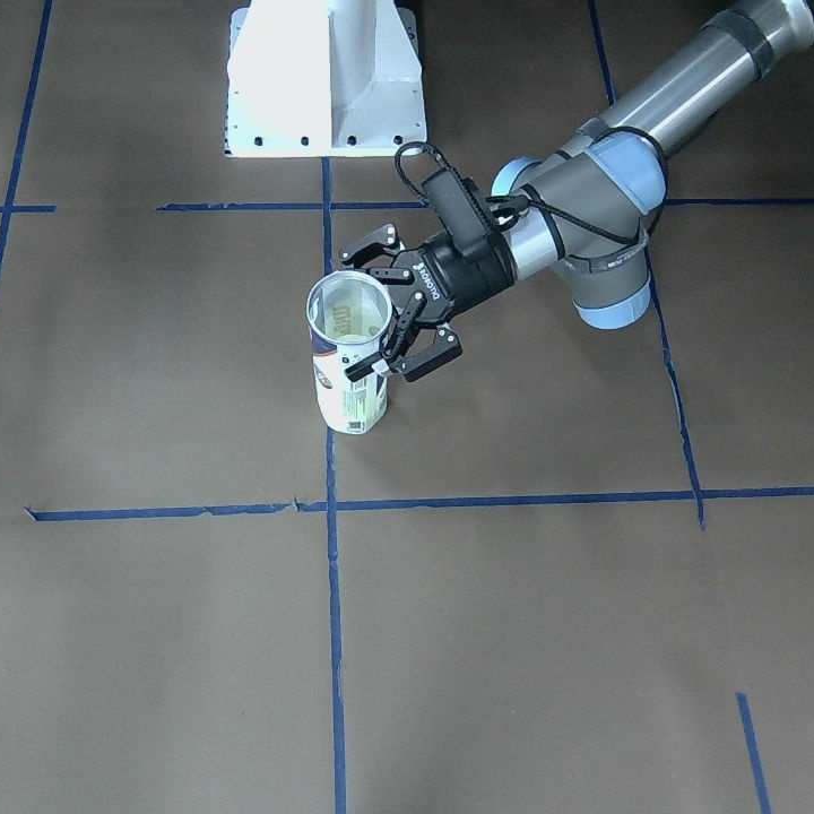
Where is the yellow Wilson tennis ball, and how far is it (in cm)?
(344, 315), 75.9 cm
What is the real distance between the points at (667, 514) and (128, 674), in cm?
58.0
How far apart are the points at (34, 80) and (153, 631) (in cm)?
77.1
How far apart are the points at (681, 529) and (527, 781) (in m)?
0.31
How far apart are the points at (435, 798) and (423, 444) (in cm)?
35.4
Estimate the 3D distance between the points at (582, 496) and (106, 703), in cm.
52.7
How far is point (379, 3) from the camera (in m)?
0.95
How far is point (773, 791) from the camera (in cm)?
73.6
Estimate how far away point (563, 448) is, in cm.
87.6
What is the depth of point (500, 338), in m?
0.93
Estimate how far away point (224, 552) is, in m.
0.81
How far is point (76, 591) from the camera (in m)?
0.79
